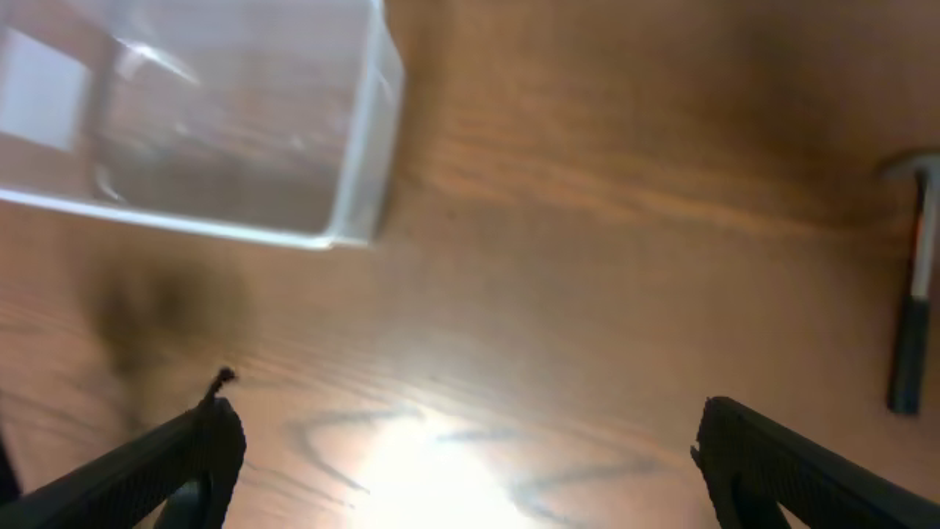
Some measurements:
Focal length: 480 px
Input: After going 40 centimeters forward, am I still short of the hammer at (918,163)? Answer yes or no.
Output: no
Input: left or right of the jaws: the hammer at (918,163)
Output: Pretty sure it's right.
